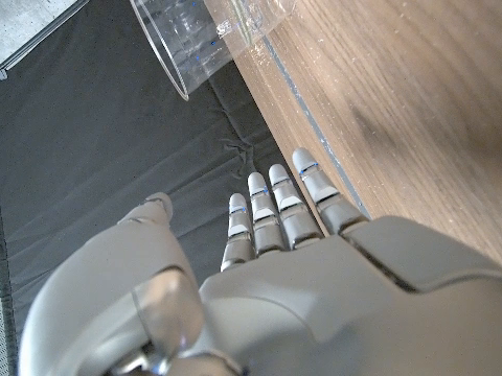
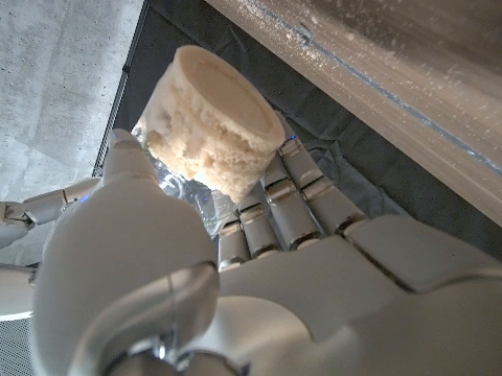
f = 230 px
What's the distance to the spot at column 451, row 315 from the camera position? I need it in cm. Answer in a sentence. Looking through the camera, the spot at column 451, row 315 is about 5.1cm away.
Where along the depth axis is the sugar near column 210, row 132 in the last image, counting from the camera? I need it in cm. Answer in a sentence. The estimated depth of the sugar near column 210, row 132 in the last image from the camera is 9.5cm.
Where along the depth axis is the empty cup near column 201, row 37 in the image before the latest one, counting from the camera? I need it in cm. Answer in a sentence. The empty cup near column 201, row 37 in the image before the latest one sits 19.2cm from the camera.
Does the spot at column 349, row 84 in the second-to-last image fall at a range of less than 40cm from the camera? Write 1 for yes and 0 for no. 1
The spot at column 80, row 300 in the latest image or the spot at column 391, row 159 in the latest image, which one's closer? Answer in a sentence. Comparing the spot at column 391, row 159 in the latest image with the spot at column 80, row 300 in the latest image, the nearer to the camera is the spot at column 80, row 300 in the latest image.
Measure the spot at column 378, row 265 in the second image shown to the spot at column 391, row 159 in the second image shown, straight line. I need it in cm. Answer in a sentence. The distance from the spot at column 378, row 265 in the second image shown to the spot at column 391, row 159 in the second image shown is 47.2cm.
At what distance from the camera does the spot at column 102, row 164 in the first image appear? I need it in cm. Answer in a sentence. The camera is separated from the spot at column 102, row 164 in the first image by 63.6cm.
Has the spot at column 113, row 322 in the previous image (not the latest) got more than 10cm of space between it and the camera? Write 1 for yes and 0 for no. 0
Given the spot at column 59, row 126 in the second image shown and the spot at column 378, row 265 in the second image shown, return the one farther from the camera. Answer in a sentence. In terms of distance to the camera, between the spot at column 59, row 126 in the second image shown and the spot at column 378, row 265 in the second image shown the larger belongs to the spot at column 59, row 126 in the second image shown.
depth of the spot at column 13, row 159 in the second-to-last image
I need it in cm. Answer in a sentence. Along the camera's viewing axis, the spot at column 13, row 159 in the second-to-last image is 69.7cm out.
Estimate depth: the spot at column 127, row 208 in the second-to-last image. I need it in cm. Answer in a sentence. Judging by eye, the spot at column 127, row 208 in the second-to-last image is 59.4cm from the camera.
